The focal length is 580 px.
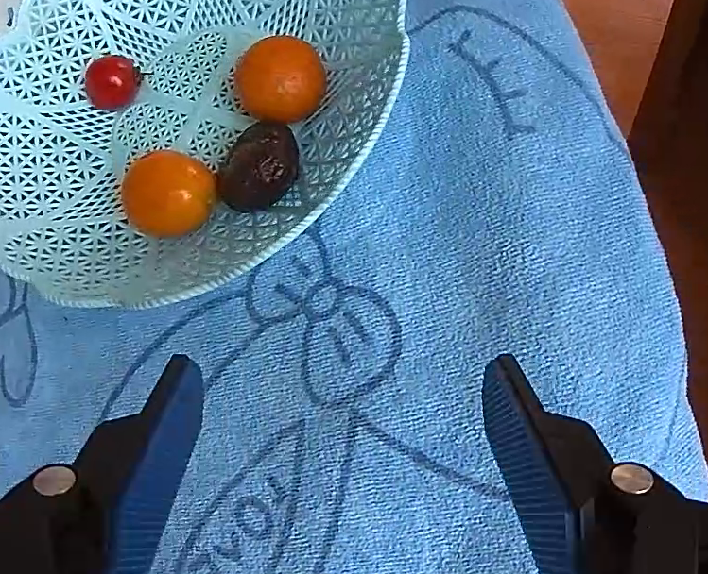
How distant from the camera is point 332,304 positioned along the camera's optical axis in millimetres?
219

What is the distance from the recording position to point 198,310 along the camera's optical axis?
0.779 feet

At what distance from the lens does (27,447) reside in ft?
0.78

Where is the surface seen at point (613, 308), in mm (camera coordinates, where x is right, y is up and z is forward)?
(84, -8, 176)

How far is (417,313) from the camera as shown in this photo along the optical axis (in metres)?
0.21

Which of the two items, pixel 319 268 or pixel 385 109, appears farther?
pixel 319 268

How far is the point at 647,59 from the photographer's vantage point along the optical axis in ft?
3.25

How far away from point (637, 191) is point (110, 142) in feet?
0.80

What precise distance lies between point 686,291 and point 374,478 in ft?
2.66

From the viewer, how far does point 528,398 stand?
10.1 cm

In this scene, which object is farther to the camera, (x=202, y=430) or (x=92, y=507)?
(x=202, y=430)

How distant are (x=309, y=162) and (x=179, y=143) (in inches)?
2.91

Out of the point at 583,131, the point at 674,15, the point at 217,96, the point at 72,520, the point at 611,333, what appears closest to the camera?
the point at 72,520

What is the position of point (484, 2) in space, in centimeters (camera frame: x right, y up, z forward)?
(5.6, 11.8, 21.9)

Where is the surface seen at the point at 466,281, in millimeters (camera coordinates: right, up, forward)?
(39, 1, 201)

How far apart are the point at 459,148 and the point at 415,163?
0.063ft

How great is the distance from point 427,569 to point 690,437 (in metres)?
0.10

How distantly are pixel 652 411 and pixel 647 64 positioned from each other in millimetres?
1067

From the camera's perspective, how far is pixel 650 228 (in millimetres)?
183

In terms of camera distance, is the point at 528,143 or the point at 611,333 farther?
the point at 528,143

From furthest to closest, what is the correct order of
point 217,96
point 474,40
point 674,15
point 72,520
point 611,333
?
point 674,15, point 217,96, point 474,40, point 611,333, point 72,520

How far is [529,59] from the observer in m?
0.21

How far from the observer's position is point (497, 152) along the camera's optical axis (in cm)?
20.1
